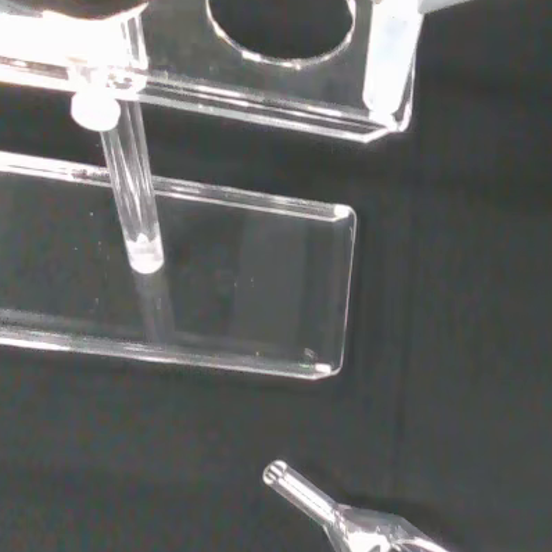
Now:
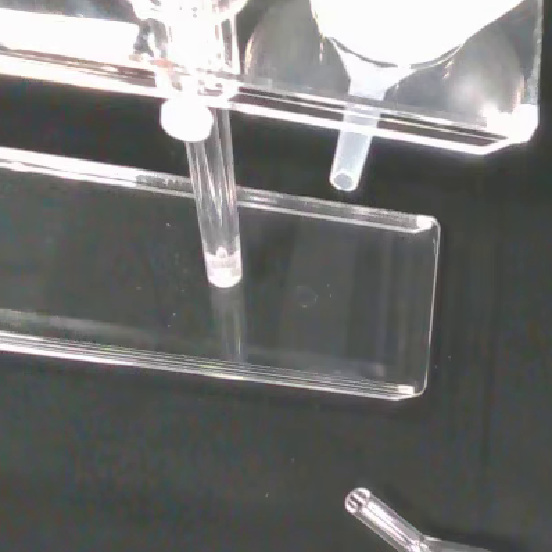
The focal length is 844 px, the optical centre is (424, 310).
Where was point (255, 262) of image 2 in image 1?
[178, 249]
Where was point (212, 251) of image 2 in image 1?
[133, 238]
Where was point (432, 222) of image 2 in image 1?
[349, 211]
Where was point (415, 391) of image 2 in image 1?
[332, 370]
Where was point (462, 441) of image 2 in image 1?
[376, 416]
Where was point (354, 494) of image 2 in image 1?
[271, 466]
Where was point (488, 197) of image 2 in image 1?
[404, 188]
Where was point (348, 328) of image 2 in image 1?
[268, 311]
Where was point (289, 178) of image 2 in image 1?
[211, 169]
